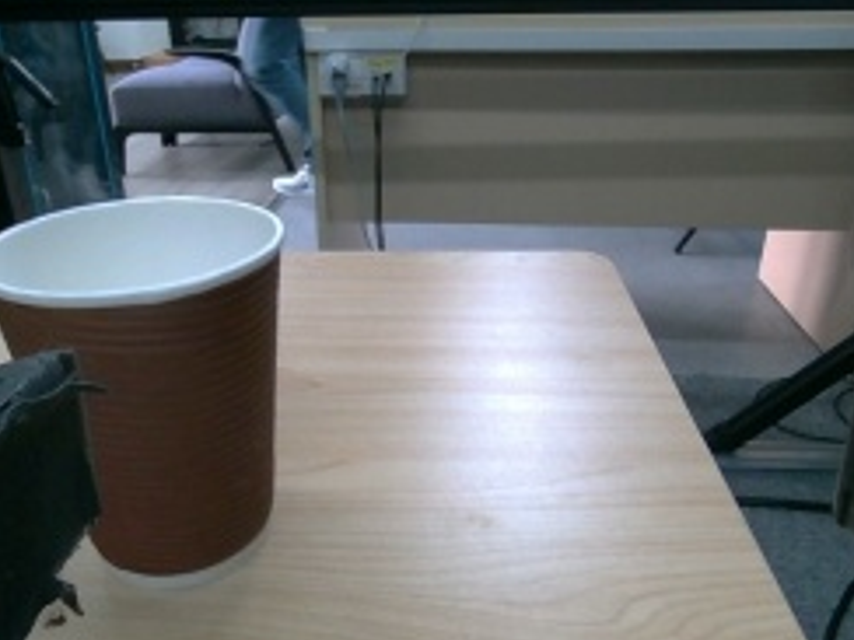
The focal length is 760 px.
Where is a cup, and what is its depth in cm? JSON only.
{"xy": [173, 323], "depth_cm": 19.6}
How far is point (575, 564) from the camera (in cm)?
25.5
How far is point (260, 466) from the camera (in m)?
0.248
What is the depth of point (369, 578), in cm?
25.0
